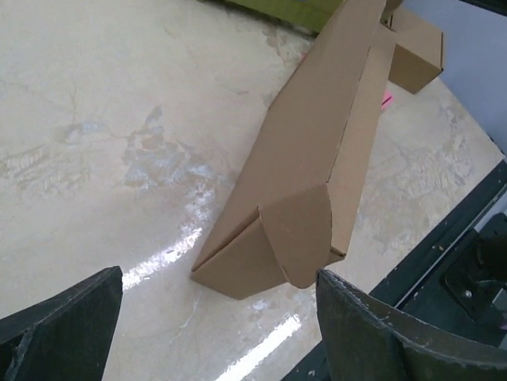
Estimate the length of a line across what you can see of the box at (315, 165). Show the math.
Real size ≈ 28.5 cm
Edges: (253, 294), (382, 26)
Size in pixels = √((382 − 253)² + (294 − 26)²) = 297 px
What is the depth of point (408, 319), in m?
0.093
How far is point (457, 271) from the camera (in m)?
0.493
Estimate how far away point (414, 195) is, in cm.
53.6
